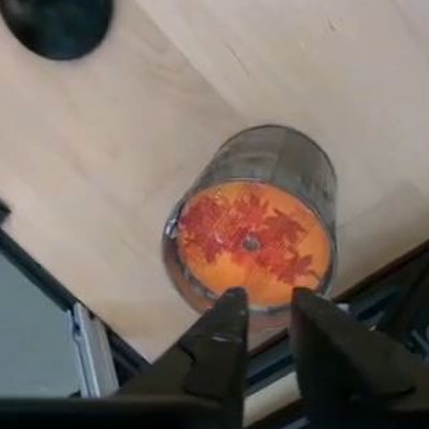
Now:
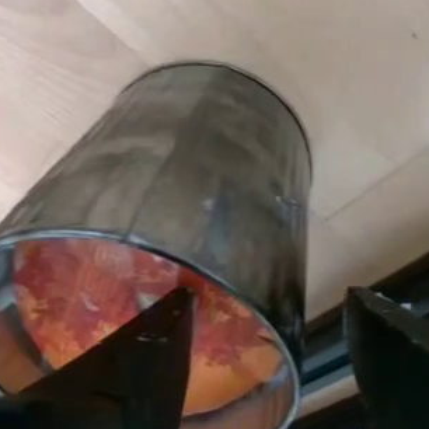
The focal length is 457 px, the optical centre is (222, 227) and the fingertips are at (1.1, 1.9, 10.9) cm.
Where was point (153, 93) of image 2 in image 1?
[258, 137]
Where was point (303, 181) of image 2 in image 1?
[333, 191]
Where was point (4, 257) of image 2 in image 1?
[178, 208]
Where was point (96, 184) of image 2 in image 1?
[249, 165]
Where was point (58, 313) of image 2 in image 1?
[199, 242]
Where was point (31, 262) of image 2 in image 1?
[192, 212]
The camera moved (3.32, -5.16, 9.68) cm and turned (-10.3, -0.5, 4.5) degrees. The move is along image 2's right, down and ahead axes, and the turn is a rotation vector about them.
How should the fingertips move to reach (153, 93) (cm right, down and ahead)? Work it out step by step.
Match in image 1: (258, 137)
Lens distortion: small
With the camera's turn undone = (258, 137) rotated by (10.3, 0.5, -4.5) degrees = (253, 45)
Parallax in x = 253 - 153 = 100 px
Pixels from centre = 253 - 222 = 31 px
Depth = (focal length * move right - pixels from centre * move ahead) / parallax = (457 * 3.32 - 31 * 9.68) / 100 = (1517.24 - 300.08) / 100 = 1217.16 / 100 = 12.2 cm
Right of the camera = (x - centre x) * depth / focal length = (153 - 222) * 12.2 / 457 = -1.8 cm
Down from the camera = (y - centre y) * depth / focal length = (93 - 227) * 12.2 / 457 = -3.6 cm
From the fingertips = (right, down, depth) - fingertips = (-1.8, -3.6, 12.2) - (1.1, 1.9, 10.9) = (-2.9, -5.5, 1.3) cm
Between the fingers? no
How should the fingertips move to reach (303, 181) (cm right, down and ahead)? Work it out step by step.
Match in image 1: (333, 191)
Lens distortion: small
With the camera's turn undone = (333, 191) rotated by (10.3, 0.5, -4.5) degrees = (334, 97)
Parallax in y = 97 - 181 = -84 px
Pixels from centre = 97 - 227 = -130 px
Depth = (focal length * move down - pixels from centre * move ahead) / parallax = (457 * (-5.16) - (-130) * 9.68) / (-84) = (-2358.12 - (-1258.4)) / (-84) = -1099.72 / (-84) = 13.1 cm
Right of the camera = (x - centre x) * depth / focal length = (303 - 222) * 13.1 / 457 = 2.3 cm
Down from the camera = (y - centre y) * depth / focal length = (181 - 227) * 13.1 / 457 = -1.3 cm
From the fingertips = (right, down, depth) - fingertips = (2.3, -1.3, 13.1) - (1.1, 1.9, 10.9) = (1.2, -3.2, 2.2) cm
Between the fingers? no
